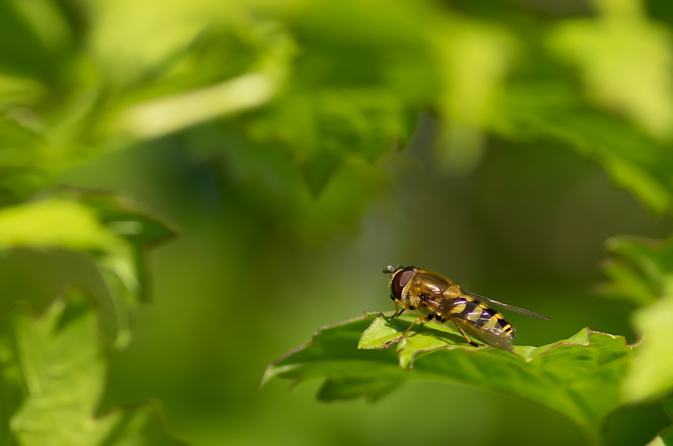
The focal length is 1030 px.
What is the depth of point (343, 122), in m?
0.075
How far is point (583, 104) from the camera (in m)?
0.079
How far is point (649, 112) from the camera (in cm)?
7.7
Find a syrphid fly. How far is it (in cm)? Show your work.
Location: (451, 306)
Opposite edges: (384, 272), (550, 319)
Apparent size = sqrt((550 - 384)^2 + (319 - 272)^2) = 173 px
Actual size ≈ 1.2 cm
Distance = focal length * actual size / apparent size = 1030 * 1.2 / 173 = 7.1 cm
